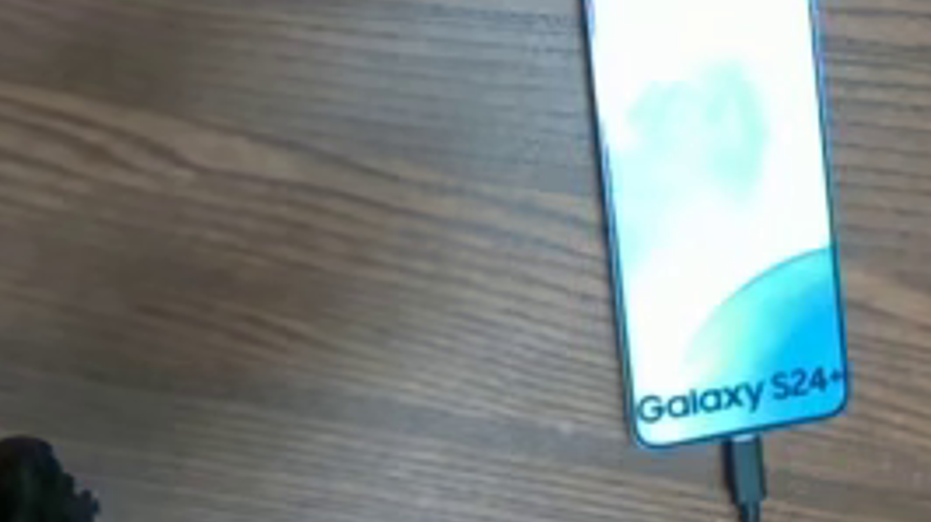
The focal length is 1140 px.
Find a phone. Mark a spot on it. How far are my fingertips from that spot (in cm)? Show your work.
Where the fingertips would meet: pixel (614, 499), depth ≈ 9.5 cm
Phone: pixel (698, 12), depth ≈ 36.1 cm
Ahead = object depth − fingertip depth = 36.1 − 9.5 = 26.6 cm
Right of the fingertips ≈ 2.4 cm
Down from the fingertips ≈ -6.0 cm
Distance = √(ahead² + right² + down²) = √(26.6² + 2.4² + (-6.0)²) = 27.4 cm
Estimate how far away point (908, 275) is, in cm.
39.1
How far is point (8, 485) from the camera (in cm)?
8.6
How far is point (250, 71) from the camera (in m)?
0.339
